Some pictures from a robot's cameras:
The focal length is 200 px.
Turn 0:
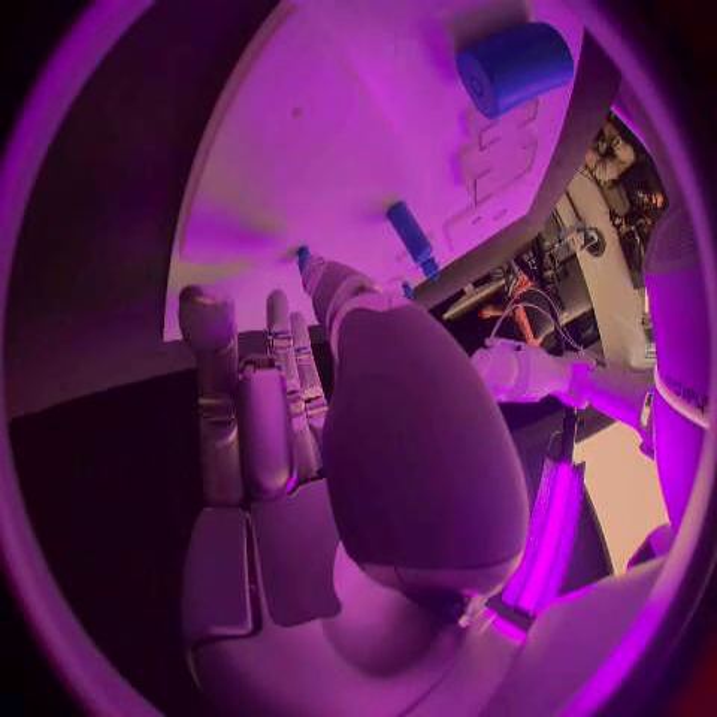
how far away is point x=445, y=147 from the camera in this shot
10.6 cm
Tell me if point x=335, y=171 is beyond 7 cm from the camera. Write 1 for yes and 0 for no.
1
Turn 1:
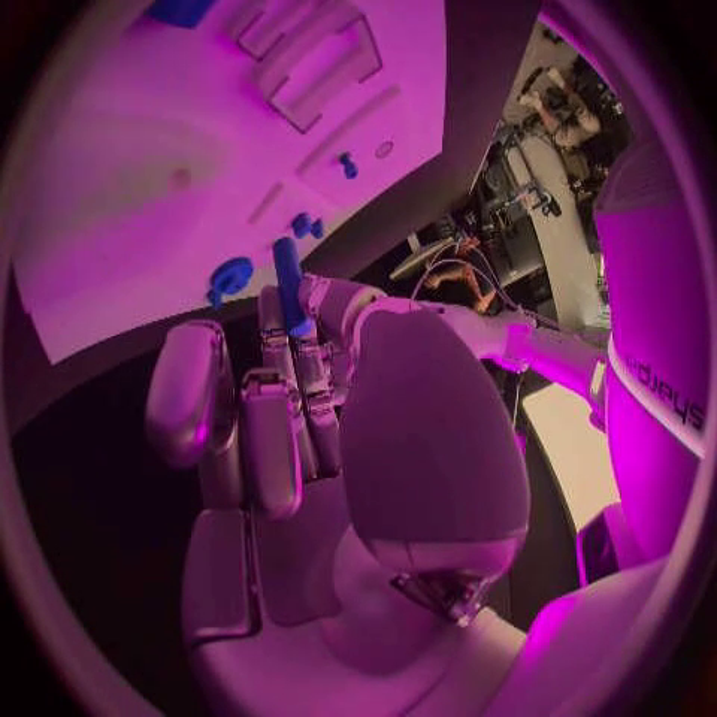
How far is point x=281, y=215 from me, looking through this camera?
20.6 cm
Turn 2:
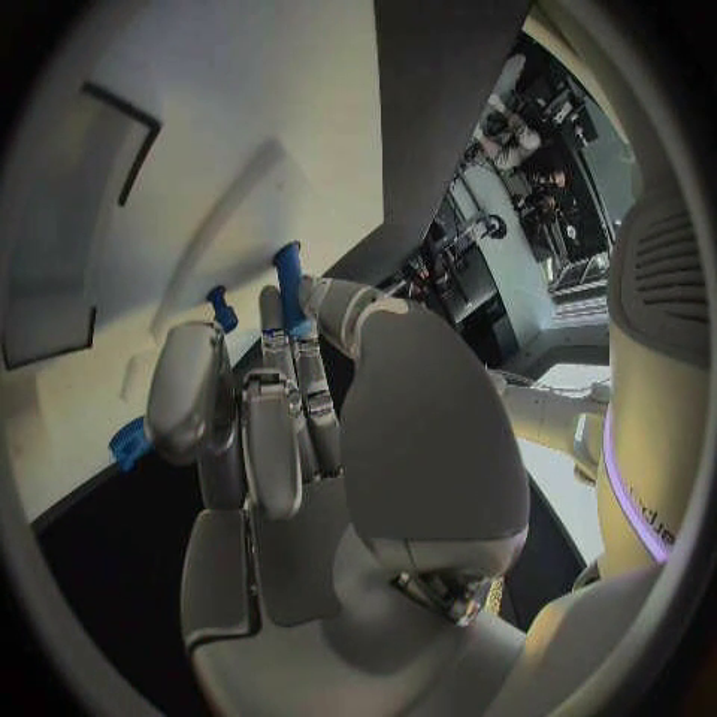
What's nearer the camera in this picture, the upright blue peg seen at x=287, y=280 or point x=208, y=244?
point x=208, y=244
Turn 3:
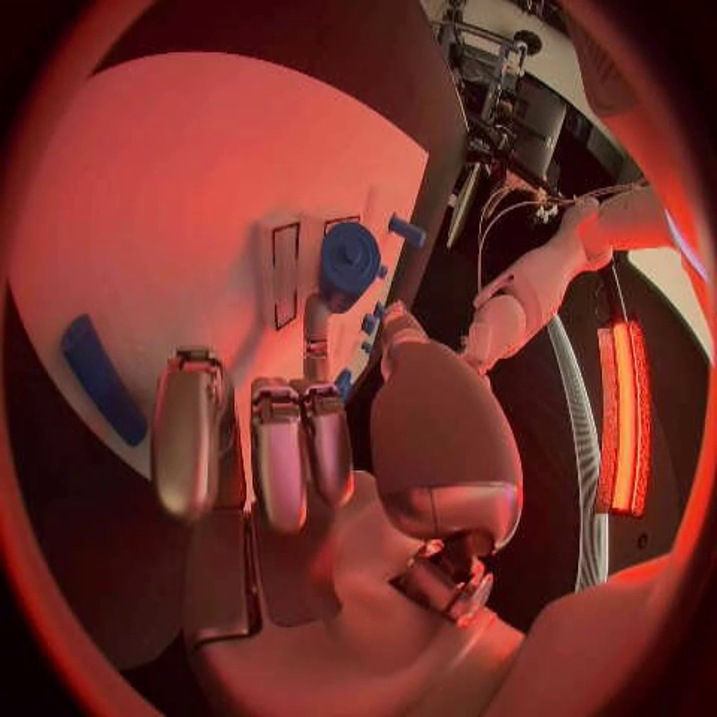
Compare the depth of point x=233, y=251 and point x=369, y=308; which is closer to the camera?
point x=233, y=251
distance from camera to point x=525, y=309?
28.0 cm
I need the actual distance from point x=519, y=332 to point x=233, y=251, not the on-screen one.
38.0 cm
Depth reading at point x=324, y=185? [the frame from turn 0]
10.6 cm
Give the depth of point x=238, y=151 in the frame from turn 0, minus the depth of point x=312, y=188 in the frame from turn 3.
-4.5 cm
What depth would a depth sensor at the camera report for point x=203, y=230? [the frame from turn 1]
14.6 cm
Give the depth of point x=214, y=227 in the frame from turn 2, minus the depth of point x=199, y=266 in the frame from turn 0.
-3.7 cm
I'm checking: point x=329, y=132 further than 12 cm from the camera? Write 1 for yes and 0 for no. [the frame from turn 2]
0
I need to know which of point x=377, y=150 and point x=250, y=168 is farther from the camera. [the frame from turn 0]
point x=377, y=150
